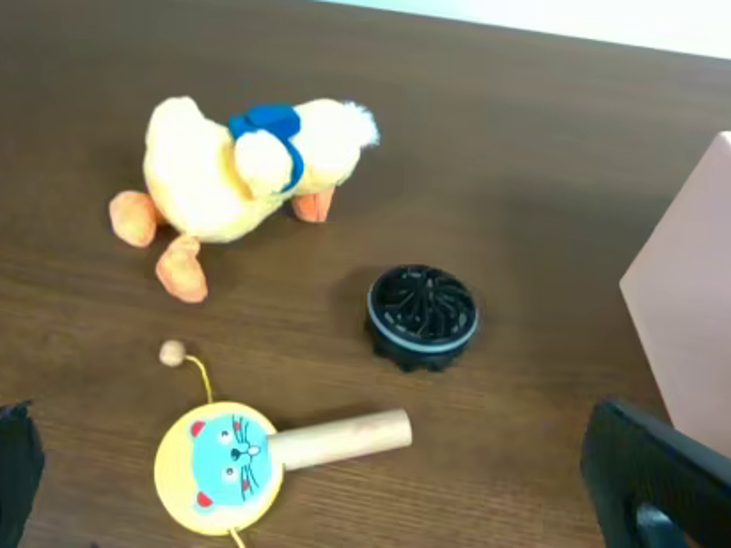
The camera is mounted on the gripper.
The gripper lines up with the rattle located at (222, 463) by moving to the left.
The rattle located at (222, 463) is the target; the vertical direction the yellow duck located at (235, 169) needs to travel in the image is down.
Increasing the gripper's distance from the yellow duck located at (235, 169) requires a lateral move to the right.
